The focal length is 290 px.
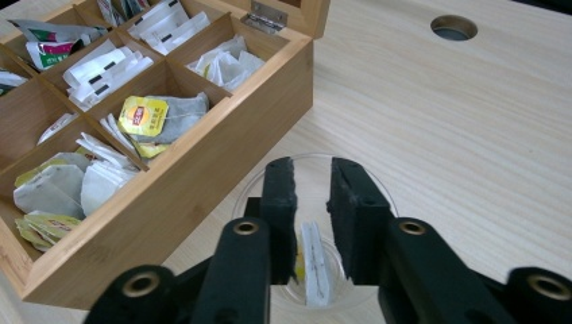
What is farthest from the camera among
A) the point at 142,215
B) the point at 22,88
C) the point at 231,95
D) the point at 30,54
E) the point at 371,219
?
the point at 30,54

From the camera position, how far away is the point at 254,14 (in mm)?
244

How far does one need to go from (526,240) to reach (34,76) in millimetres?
376

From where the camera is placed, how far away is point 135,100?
0.688ft

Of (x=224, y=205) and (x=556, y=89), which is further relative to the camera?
(x=556, y=89)

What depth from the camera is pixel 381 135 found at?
260mm

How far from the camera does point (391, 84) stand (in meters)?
0.29

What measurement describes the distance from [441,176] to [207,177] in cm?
18.2

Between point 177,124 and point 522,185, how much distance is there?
263 mm

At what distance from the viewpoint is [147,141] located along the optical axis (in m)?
0.20

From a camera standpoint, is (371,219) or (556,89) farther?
(556,89)

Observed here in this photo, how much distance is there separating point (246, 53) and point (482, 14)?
0.961 ft

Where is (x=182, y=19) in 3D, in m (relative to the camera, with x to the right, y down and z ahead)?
(-0.097, -0.135, 0.277)

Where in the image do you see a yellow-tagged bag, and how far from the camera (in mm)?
(158, 116), 207 mm

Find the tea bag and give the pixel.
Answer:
[312,262]

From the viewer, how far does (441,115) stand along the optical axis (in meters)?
0.27

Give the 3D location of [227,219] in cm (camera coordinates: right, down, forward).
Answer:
(-4.5, 4.5, 22.8)

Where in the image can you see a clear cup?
(312, 199)

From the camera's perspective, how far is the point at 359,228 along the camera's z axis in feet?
0.25

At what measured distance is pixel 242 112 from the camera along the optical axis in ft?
0.65
